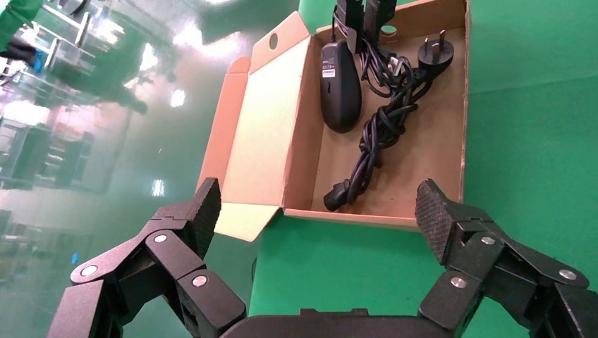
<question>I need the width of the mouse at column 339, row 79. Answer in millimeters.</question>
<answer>48 mm</answer>
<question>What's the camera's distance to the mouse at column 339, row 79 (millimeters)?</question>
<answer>361 mm</answer>
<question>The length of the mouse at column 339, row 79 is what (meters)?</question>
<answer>0.109 m</answer>
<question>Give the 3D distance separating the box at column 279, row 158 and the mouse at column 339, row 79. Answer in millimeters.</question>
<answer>120 mm</answer>
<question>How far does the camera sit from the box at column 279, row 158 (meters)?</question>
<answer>0.386 m</answer>
